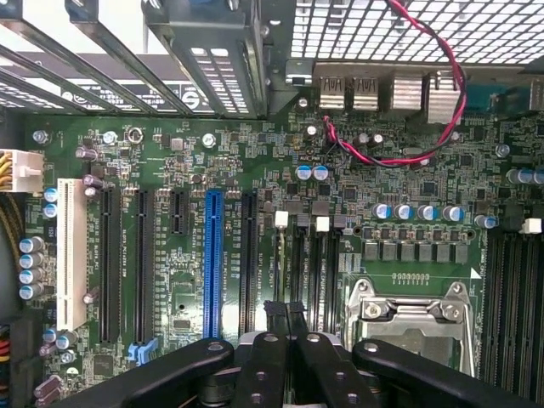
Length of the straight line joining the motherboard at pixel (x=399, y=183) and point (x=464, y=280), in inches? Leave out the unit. 2.7
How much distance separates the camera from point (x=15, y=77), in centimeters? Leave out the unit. 13.8
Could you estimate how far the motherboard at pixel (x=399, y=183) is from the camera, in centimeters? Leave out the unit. 19.6
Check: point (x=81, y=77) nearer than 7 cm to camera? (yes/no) no
